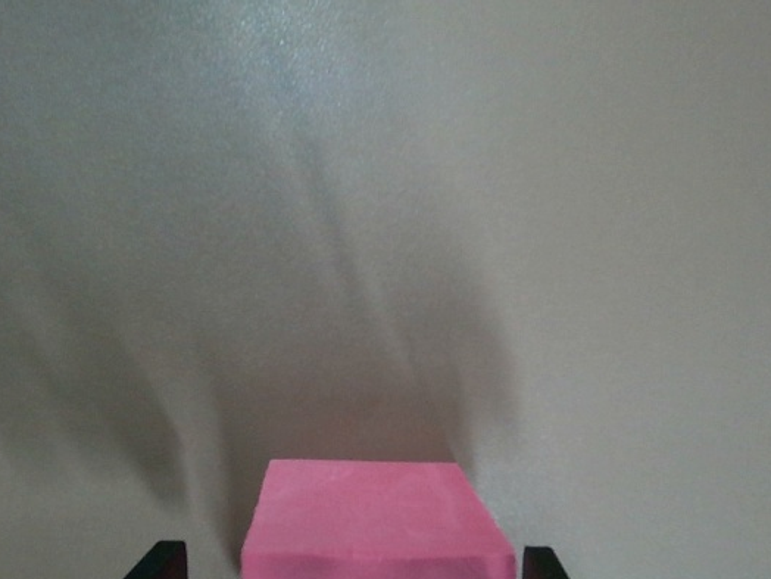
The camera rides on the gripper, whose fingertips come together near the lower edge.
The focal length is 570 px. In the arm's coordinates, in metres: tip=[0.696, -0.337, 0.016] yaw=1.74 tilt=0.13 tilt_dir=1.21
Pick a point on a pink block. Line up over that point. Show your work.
Pink block: pixel (378, 563)
Spot straight below the gripper: (355, 575)
Error right in the image ≈ 0.003 m
Error up in the image ≈ 0.025 m
Image right, in the arm's axes = (cos(yaw), sin(yaw)) = (cos(1.74), sin(1.74)) = (-0.168, 0.986)
Image up, in the arm's axes = (-sin(yaw), cos(yaw)) = (-0.986, -0.168)
Move = error right × image right + error up × image up = 0.003 × (-0.168, 0.986) + 0.025 × (-0.986, -0.168) = (-0.025, -0.001) m
Target = tip + move = (0.696, -0.337) + (-0.025, -0.001) = (0.671, -0.338) m
Length of the move = √((-0.025)² + (-0.001)²) = 0.025 m
Lined up before moving (within 0.02 m)? 0.025 ≥ 0.02, so no
